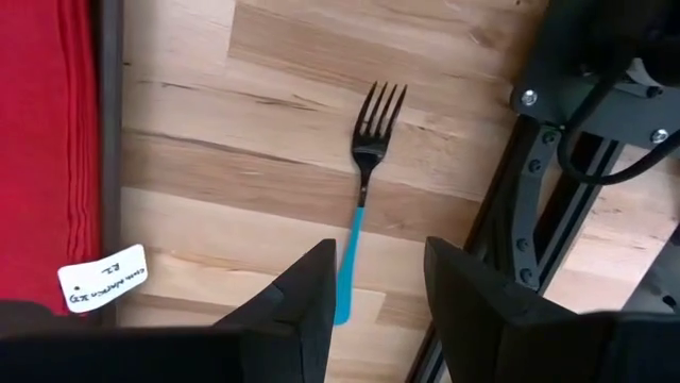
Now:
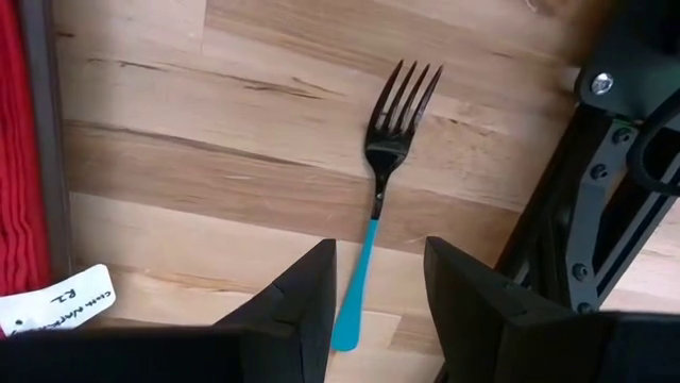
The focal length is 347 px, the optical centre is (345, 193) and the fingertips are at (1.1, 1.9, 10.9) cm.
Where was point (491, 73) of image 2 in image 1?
[448, 90]
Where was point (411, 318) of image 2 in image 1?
[395, 295]
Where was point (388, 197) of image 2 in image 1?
[370, 190]
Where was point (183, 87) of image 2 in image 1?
[209, 102]
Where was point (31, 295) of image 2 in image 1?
[86, 266]
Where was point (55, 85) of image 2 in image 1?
[119, 101]
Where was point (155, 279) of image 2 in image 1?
[179, 259]
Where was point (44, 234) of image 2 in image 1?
[98, 219]
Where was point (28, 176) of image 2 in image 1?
[90, 172]
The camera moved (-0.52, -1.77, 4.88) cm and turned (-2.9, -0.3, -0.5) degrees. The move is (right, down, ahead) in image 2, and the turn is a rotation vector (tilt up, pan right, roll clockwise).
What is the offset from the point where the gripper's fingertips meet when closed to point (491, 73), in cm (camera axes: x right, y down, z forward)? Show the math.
Same point in image 1: (448, 90)
Lens distortion: small
Without the rotation = (448, 90) rotated by (2.9, 0.3, 0.5) degrees = (453, 71)
Shift in x = 453 - 491 = -38 px
Pixels from centre = 453 - 345 = 108 px
Depth = (focal length * move right - pixels from centre * move ahead) / shift = (347 * (-0.52) - 108 * 4.88) / (-38) = (-180.44 - 527.04) / (-38) = -707.48 / (-38) = 18.6 cm
Right of the camera = (x - centre x) * depth / focal length = (491 - 345) * 18.6 / 347 = 7.8 cm
Down from the camera = (y - centre y) * depth / focal length = (73 - 193) * 18.6 / 347 = -6.4 cm
From the fingertips = (right, down, depth) - fingertips = (7.8, -6.4, 18.6) - (1.1, 1.9, 10.9) = (6.7, -8.3, 7.7) cm
Would closing now pinch that exact spot? no
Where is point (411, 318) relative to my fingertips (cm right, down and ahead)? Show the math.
Same point in image 1: (395, 295)
Lens distortion: small
Without the rotation = (395, 295) rotated by (2.9, 0.3, 0.5) degrees = (395, 277)
Shift in y = 277 - 318 = -41 px
Pixels from centre = 277 - 193 = 84 px
Depth = (focal length * move down - pixels from centre * move ahead) / shift = (347 * (-1.77) - 84 * 4.88) / (-41) = (-614.19 - 409.92) / (-41) = -1024.11 / (-41) = 25.0 cm
Right of the camera = (x - centre x) * depth / focal length = (411 - 345) * 25.0 / 347 = 4.8 cm
Down from the camera = (y - centre y) * depth / focal length = (318 - 193) * 25.0 / 347 = 9.0 cm
From the fingertips = (right, down, depth) - fingertips = (4.8, 9.0, 25.0) - (1.1, 1.9, 10.9) = (3.7, 7.1, 14.1) cm
Would closing now pinch that exact spot? no
